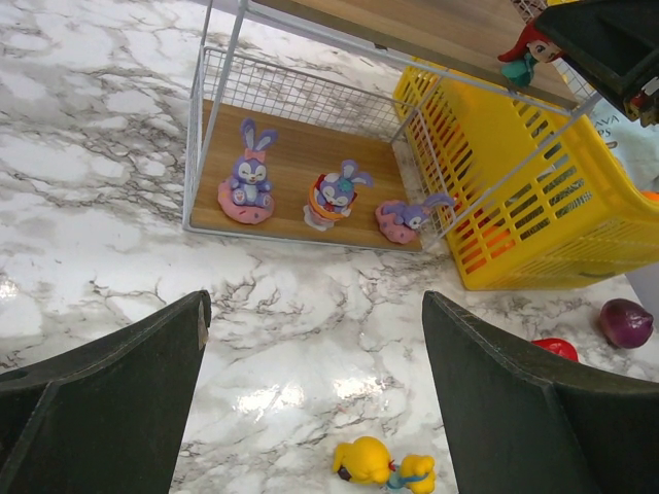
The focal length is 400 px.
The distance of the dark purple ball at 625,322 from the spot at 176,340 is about 68 centimeters.
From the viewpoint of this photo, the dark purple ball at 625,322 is 59 centimeters away.
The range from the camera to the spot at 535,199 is 43 centimeters.
